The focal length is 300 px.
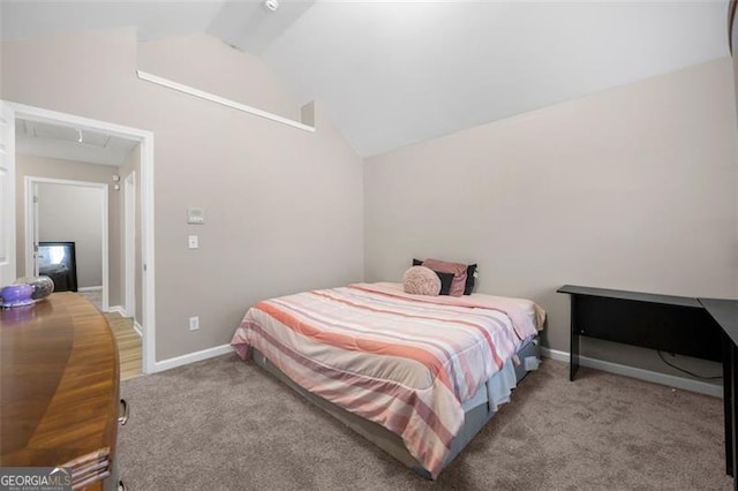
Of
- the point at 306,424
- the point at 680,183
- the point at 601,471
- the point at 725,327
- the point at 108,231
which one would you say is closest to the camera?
the point at 725,327

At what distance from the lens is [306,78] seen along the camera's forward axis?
361cm

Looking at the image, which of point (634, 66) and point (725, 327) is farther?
point (634, 66)

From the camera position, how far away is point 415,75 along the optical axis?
3.05 metres

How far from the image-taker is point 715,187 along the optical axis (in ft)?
7.02

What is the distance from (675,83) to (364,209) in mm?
3335

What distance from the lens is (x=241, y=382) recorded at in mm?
2412

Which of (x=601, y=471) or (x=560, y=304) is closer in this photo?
(x=601, y=471)

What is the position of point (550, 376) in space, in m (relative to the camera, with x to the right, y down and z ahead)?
(1.52, 1.09, 2.50)

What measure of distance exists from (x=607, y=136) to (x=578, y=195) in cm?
52

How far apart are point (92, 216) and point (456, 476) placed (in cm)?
829

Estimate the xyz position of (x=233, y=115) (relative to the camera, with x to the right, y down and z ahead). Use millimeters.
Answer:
(-1395, -1335, 3078)

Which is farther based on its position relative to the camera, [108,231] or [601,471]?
[108,231]

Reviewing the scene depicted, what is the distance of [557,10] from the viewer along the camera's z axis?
218 centimetres

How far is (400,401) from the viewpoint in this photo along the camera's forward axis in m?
1.48

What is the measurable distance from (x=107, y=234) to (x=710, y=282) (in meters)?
6.97

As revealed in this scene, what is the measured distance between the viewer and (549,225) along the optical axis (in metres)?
2.85

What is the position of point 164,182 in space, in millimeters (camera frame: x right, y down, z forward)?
(-1818, -558, 2656)

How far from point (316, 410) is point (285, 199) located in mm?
2321

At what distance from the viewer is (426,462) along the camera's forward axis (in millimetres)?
1332

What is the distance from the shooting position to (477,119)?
10.6ft

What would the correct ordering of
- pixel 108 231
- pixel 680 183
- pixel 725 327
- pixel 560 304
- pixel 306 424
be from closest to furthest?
pixel 725 327, pixel 306 424, pixel 680 183, pixel 560 304, pixel 108 231

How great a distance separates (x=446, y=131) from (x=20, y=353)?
3.66 meters
